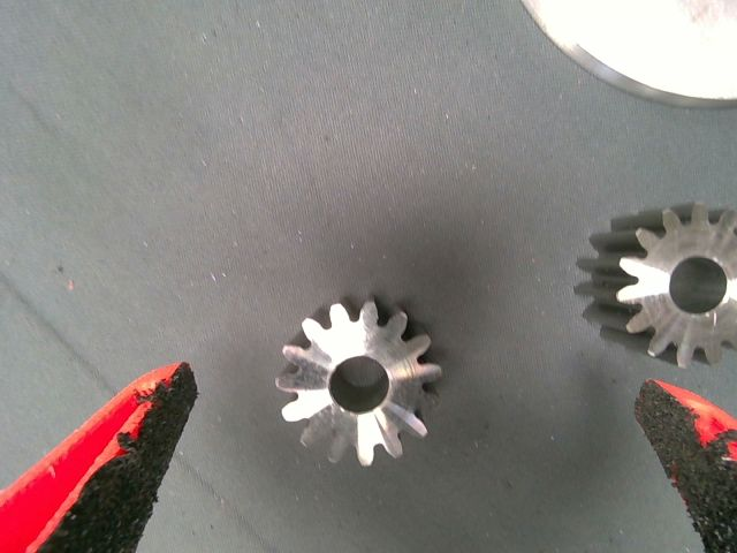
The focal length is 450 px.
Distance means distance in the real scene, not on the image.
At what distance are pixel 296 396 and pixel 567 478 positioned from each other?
88mm

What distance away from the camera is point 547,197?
13.5cm

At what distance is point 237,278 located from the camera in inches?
5.32

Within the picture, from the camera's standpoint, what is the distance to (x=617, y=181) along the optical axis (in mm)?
135

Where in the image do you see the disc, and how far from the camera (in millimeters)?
[646,52], 129 millimeters

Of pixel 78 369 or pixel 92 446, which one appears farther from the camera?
pixel 78 369

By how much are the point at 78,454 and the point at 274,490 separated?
82mm

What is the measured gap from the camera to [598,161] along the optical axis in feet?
0.44

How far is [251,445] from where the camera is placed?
0.14 metres

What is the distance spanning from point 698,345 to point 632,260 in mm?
27

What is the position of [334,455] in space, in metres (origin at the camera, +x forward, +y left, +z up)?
(0.125, 0.012, -0.049)

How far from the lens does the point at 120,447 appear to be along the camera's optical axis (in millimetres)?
69

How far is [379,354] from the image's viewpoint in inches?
5.00

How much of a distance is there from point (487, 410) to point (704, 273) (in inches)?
2.75

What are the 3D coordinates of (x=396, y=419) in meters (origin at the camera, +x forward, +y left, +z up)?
(0.123, -0.006, -0.038)

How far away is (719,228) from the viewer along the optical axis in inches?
4.39

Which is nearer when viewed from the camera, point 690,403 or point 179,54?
point 690,403

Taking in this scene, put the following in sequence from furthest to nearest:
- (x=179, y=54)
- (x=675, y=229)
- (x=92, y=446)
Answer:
(x=179, y=54) > (x=675, y=229) > (x=92, y=446)
